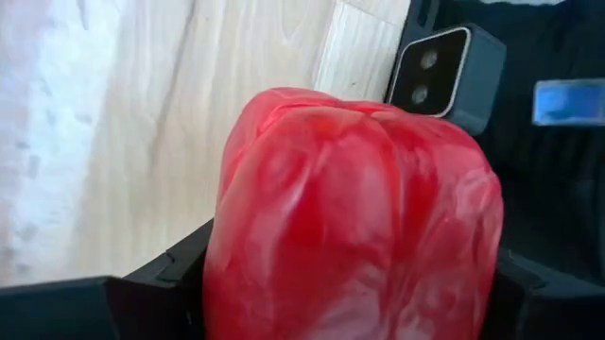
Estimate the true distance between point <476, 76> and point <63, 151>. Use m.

0.201 meters

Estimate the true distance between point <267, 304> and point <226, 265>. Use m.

0.012 meters

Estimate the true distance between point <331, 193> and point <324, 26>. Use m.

0.153 meters

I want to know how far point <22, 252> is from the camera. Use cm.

14.8 centimeters

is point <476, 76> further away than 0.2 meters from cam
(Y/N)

N

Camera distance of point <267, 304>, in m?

0.062 meters

